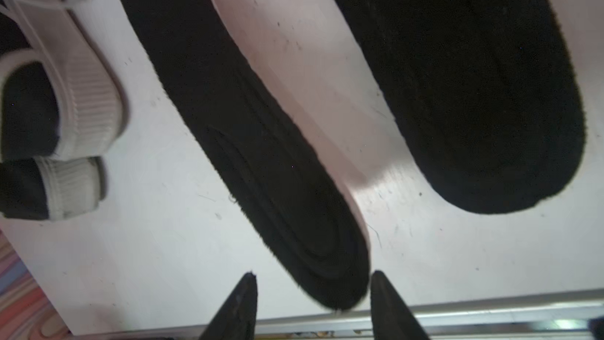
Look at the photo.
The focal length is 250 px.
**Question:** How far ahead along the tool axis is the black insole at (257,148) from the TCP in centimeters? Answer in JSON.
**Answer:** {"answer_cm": 7.7}

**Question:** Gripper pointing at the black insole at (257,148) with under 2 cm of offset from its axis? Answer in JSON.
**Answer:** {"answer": false}

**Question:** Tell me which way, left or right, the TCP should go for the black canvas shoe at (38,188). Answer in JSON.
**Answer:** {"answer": "left"}

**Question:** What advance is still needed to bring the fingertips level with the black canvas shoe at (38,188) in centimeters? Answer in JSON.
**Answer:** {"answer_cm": 11.2}

